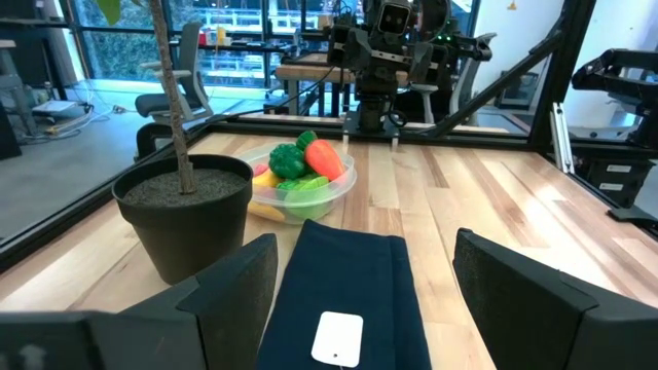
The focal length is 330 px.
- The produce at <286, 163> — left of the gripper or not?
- Yep
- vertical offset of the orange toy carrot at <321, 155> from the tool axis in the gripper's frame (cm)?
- You'd move 5.6 cm down.
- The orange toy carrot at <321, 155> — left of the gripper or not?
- Yep
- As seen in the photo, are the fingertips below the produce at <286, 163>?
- Yep.
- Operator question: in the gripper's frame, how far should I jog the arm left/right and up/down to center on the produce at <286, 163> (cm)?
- It's 7.2 cm left and 6.5 cm down in the gripper's frame.
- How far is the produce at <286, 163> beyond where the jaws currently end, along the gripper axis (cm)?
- Something like 33.1 cm.
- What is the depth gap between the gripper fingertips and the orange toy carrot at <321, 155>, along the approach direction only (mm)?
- 339 mm along the approach axis.
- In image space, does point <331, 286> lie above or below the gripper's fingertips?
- Point <331, 286> appears below the gripper's fingertips in the picture.
